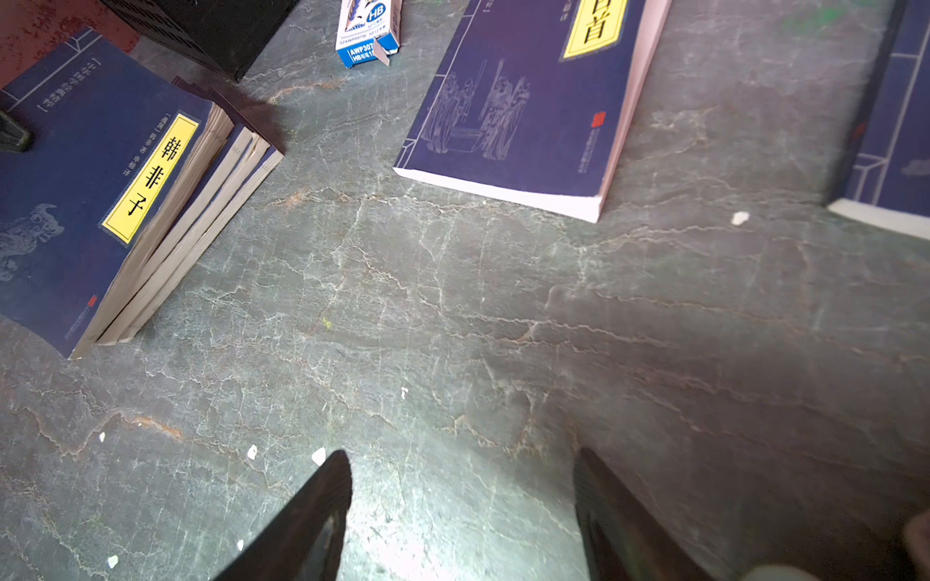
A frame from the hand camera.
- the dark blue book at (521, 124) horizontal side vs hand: right
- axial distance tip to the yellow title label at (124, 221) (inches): 6.2
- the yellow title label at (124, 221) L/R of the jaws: left
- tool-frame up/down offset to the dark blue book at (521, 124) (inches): up 3.2
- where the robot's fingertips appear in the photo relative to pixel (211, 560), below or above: above
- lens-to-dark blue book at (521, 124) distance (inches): 7.4
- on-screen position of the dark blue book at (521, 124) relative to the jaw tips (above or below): above
